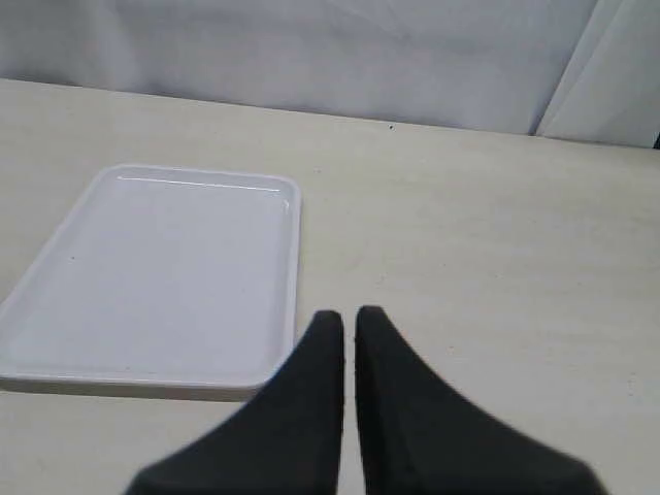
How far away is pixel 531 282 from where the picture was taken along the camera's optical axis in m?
0.459

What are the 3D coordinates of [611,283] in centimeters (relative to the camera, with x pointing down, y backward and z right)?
(5.1, -47.1, 25.9)

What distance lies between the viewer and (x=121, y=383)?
32.3 centimetres

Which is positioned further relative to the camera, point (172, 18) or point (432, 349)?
point (172, 18)

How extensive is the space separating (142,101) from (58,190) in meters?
0.243

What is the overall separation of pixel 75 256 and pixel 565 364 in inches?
15.43

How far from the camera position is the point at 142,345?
352mm

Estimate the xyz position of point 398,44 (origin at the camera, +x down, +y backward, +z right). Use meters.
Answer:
(-0.244, -0.683, 0.093)

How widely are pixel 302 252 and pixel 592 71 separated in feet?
1.609

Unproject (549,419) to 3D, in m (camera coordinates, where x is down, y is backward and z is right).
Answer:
(0.127, -0.339, 0.146)

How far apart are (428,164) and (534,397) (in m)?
0.345

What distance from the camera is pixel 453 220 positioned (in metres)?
0.533

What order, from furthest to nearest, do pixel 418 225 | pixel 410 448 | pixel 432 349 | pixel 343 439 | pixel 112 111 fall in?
pixel 112 111 → pixel 418 225 → pixel 432 349 → pixel 343 439 → pixel 410 448

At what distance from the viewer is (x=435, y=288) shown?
1.436ft

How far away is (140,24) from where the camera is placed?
2.232 ft

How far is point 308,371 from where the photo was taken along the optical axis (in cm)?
8.5

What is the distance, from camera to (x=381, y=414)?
7.3 cm

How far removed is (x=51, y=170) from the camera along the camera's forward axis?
0.524 meters

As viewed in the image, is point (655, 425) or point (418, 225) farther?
point (418, 225)

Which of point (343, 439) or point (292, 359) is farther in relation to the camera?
point (343, 439)

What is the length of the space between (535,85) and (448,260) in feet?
1.212

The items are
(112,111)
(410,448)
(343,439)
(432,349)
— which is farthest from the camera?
(112,111)

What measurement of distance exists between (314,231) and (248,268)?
0.085m
